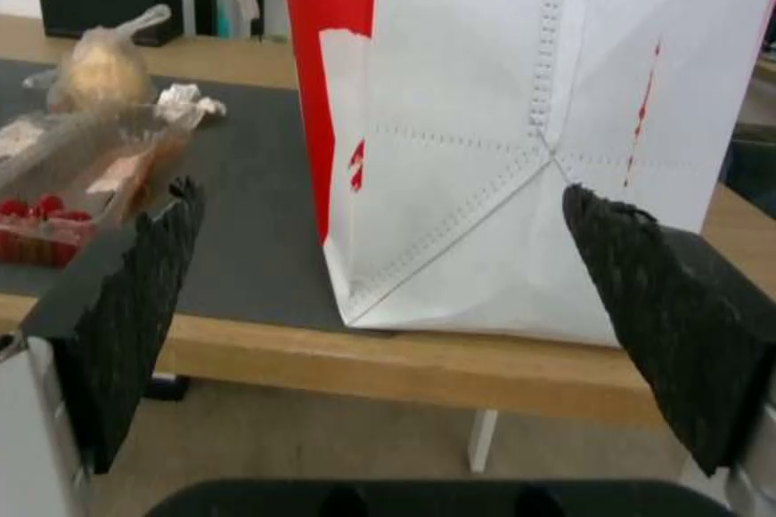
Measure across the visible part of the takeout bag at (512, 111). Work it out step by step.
Actual span ≈ 23.8 cm
Opposite edges: (302, 111), (739, 111)
Span in the image = 739 - 302 = 437 px
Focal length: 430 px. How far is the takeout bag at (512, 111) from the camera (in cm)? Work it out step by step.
Distance = focal length · actual span / span in the image = 430 · 23.8 / 437 = 23.4 cm
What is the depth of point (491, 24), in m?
0.214
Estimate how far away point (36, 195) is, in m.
0.327
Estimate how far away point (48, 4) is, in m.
0.740
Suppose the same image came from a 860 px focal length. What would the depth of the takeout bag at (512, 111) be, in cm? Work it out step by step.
Distance = focal length · actual span / span in the image = 860 · 23.8 / 437 = 46.8 cm
